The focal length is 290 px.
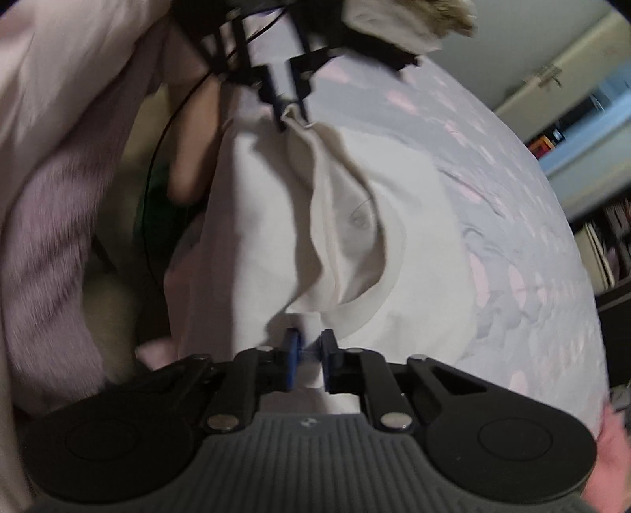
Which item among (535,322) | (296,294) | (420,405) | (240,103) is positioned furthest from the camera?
(535,322)

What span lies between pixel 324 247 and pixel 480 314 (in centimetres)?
24.1

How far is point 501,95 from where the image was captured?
1731 millimetres

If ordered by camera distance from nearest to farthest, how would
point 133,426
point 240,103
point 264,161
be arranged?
point 133,426, point 264,161, point 240,103

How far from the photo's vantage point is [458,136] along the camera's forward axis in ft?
1.729

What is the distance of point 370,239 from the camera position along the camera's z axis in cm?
20.5

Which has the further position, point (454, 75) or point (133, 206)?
point (454, 75)

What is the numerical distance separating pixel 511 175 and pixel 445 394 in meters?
0.859

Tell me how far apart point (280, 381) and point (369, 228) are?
0.141m

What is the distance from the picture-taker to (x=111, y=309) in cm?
53.3

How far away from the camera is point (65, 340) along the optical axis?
216 mm

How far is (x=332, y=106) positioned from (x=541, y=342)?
1.700ft

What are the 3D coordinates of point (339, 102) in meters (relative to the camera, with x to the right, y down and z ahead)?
(0.039, -0.215, 0.345)

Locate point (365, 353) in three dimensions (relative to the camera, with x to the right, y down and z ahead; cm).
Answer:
(1.9, 3.1, 9.9)

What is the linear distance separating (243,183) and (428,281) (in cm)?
16.7

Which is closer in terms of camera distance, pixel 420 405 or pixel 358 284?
pixel 420 405

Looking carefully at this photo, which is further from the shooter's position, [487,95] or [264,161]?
[487,95]

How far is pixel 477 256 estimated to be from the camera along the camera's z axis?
354 mm

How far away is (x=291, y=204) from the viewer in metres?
0.211

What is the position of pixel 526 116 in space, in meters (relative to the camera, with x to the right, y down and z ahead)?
(1.825, -1.259, 1.745)

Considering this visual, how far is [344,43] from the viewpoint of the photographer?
45.5 cm

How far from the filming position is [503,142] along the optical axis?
2.736ft

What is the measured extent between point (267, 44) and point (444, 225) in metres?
0.354
